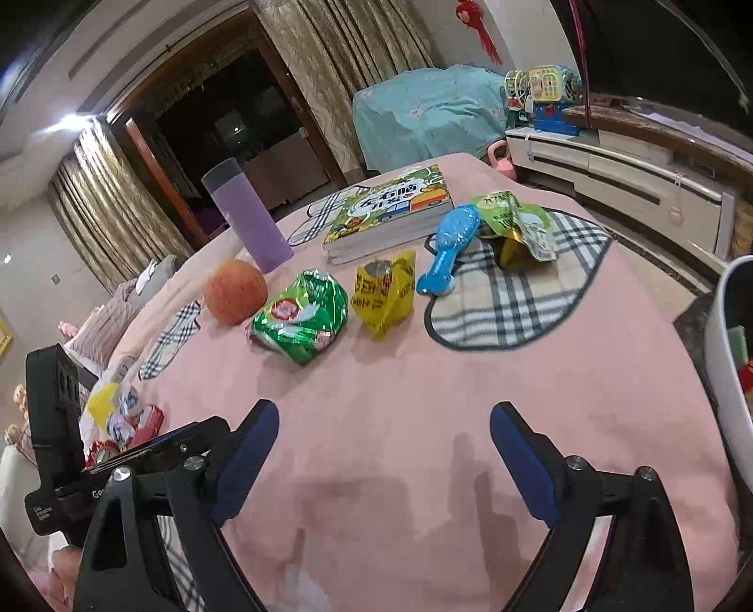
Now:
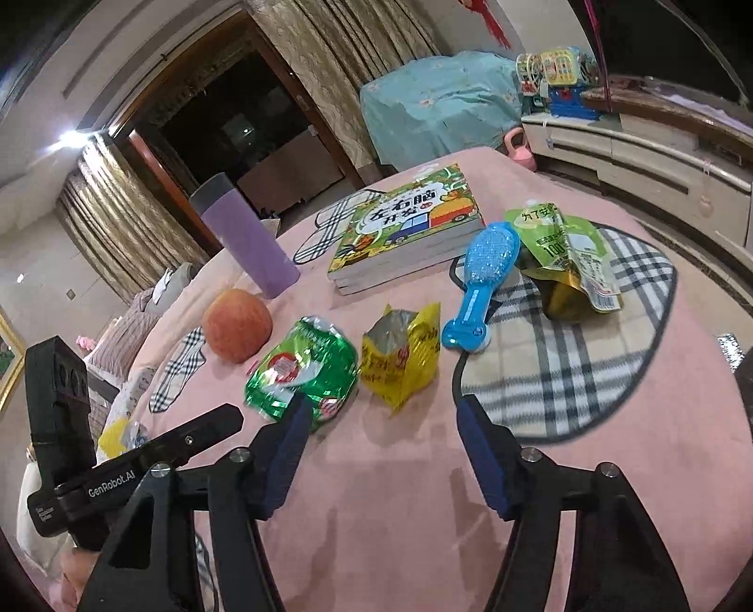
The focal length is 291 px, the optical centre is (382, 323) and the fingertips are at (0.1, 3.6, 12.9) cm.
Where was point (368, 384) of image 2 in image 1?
[358, 311]
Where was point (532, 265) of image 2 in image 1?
[489, 233]
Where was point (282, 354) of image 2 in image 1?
[284, 299]
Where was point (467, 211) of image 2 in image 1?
[441, 198]
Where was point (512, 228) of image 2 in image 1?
[475, 208]
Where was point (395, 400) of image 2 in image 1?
[379, 323]
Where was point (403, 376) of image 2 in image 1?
[386, 302]
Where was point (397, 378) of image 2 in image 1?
[382, 304]
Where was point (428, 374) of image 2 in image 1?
[405, 307]
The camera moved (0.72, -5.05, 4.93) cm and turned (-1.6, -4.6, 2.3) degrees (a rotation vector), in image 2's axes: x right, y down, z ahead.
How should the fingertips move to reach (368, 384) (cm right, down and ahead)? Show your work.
In image 1: (358, 311)
Lens distortion: small
Without the rotation = (358, 311) rotated by (1.6, 4.6, -2.3) degrees = (381, 303)
Shift in y = 303 − 384 = -81 px
Pixels from centre = 303 − 323 = -20 px
Depth = (focal length × move down − pixels from centre × move ahead) ÷ shift = (291 × (-5.05) − (-20) × 4.93) ÷ (-81) = (-1469.55 − (-98.6)) ÷ (-81) = -1370.95 ÷ (-81) = 16.9 cm
Right of the camera = (x − centre x) × depth ÷ focal length = (368 − 382) × 16.9 ÷ 291 = -0.8 cm
Down from the camera = (y − centre y) × depth ÷ focal length = (384 − 323) × 16.9 ÷ 291 = 3.5 cm
Offset = (right, down, depth) − fingertips = (-0.8, 3.5, 16.9) − (0.1, 3.6, 12.9) = (-0.9, -0.1, 4.0) cm
Between the fingers? no
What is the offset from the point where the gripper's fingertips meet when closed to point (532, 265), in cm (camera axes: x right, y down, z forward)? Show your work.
In image 1: (489, 233)
Lens distortion: too large to triangulate
Estimated depth ≈ 18.4 cm
Right of the camera ≈ 10.7 cm
Down from the camera ≈ -4.1 cm
Offset = (right, down, depth) − fingertips = (10.7, -4.1, 18.4) − (0.1, 3.6, 12.9) = (10.6, -7.7, 5.5) cm
Between the fingers? no
